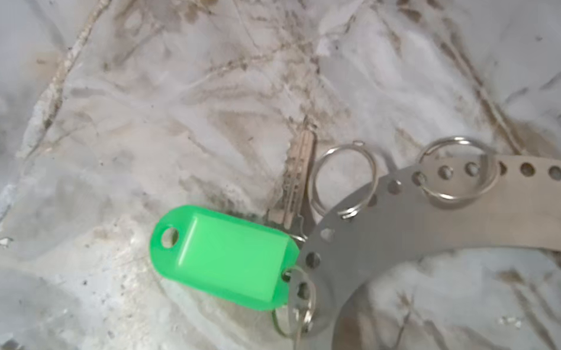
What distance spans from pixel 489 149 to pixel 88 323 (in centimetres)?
13.8

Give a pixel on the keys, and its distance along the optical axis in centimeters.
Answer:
[299, 178], 13.1 centimeters

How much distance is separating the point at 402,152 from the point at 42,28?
0.149 meters

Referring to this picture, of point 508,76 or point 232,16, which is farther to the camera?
point 232,16

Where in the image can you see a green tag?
(225, 255)

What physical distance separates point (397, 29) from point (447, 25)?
0.017 metres

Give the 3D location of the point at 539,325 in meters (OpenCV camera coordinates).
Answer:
(0.072, 0.039, 0.110)

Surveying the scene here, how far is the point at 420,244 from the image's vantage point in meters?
0.118

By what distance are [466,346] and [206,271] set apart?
0.077 metres

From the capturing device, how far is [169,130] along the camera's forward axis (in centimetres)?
14.3

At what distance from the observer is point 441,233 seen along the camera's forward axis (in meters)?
0.118

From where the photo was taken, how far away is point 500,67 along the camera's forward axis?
130 mm

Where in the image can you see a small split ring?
(296, 307)

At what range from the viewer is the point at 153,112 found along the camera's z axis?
0.479 feet

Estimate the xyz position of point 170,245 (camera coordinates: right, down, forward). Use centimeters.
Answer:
(-3.4, 2.1, 12.6)

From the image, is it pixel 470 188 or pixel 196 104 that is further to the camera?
pixel 196 104

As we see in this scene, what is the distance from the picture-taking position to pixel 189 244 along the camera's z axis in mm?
121

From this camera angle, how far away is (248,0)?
152mm

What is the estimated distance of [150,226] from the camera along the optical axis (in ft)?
0.444
